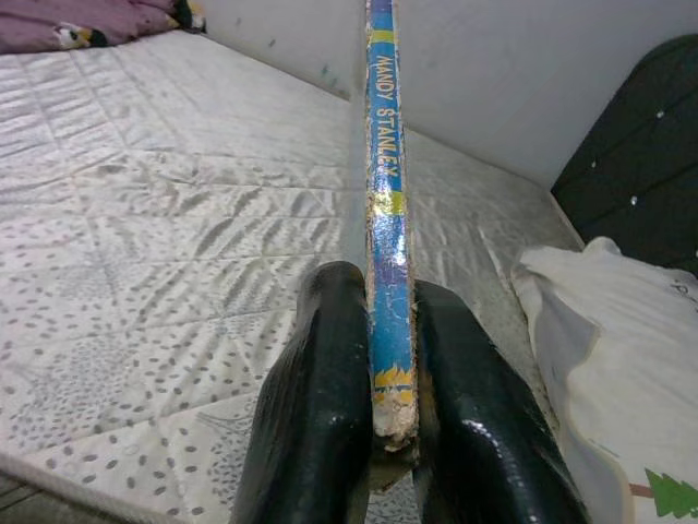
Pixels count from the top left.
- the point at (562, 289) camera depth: 65.7 cm
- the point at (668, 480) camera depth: 39.7 cm
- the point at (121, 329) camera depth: 42.6 cm
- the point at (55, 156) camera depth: 61.3 cm
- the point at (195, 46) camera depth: 128.3 cm
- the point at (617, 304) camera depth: 59.5 cm
